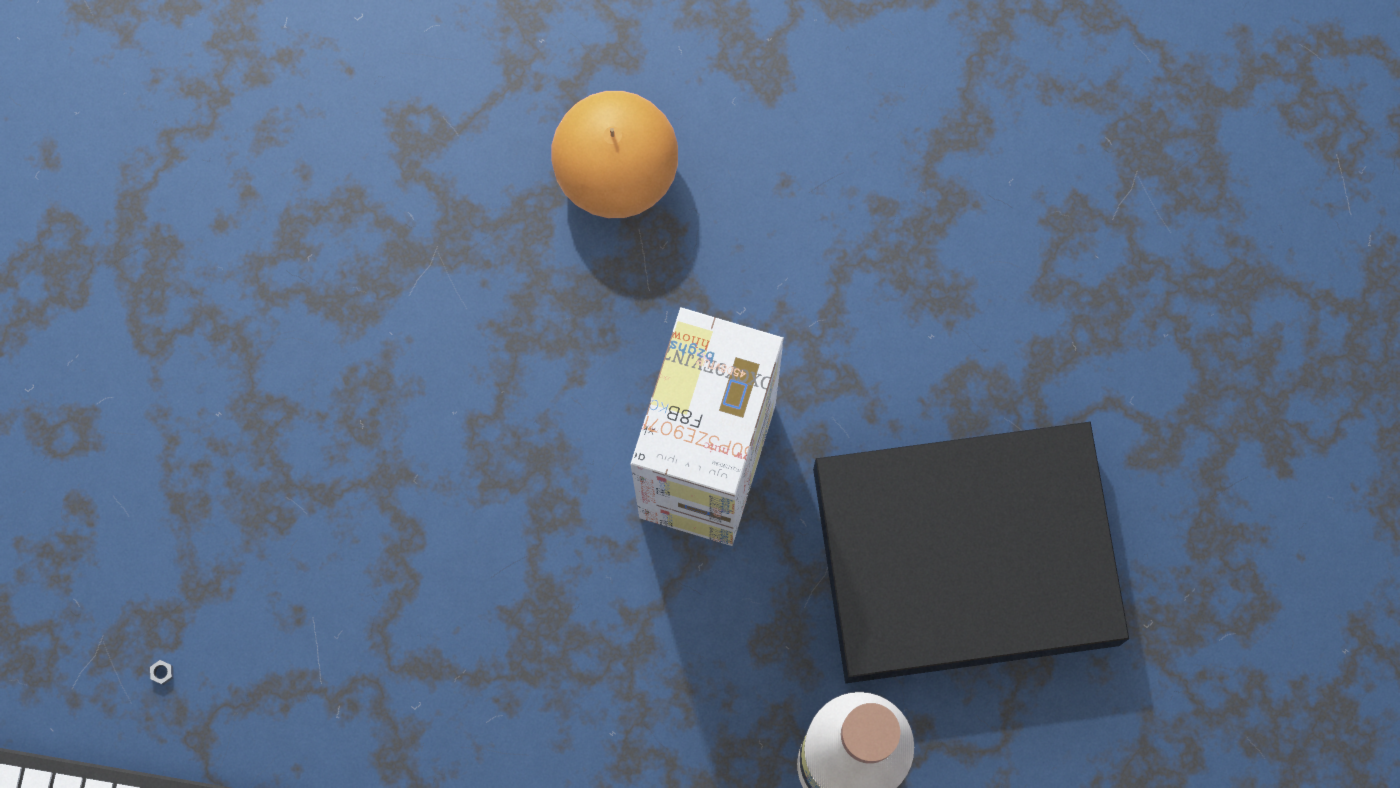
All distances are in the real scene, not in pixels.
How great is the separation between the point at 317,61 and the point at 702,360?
1.289 feet

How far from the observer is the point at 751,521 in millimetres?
1476

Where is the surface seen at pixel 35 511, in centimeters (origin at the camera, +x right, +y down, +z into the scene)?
(-41.8, 7.4, 148.0)

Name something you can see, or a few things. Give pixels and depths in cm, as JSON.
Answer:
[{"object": "nut", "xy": [156, 667], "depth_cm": 145.2}, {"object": "box", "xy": [969, 552], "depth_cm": 143.4}]

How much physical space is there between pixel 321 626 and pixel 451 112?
34.5cm

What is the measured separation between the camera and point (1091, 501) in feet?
4.727

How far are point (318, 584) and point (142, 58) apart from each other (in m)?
0.372

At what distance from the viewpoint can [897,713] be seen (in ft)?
4.273

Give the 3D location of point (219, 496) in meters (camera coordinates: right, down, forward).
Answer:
(-0.302, 0.064, 1.481)

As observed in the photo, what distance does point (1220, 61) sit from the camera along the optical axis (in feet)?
5.067

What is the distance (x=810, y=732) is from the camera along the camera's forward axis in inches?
51.40

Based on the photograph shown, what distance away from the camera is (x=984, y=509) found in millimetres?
1440

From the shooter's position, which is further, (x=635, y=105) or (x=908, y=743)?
(x=635, y=105)

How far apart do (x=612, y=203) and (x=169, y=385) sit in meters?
0.306

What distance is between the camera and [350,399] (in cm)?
149.5

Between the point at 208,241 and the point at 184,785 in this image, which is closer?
the point at 184,785

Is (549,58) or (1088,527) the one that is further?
(549,58)

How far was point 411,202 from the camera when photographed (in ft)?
5.002
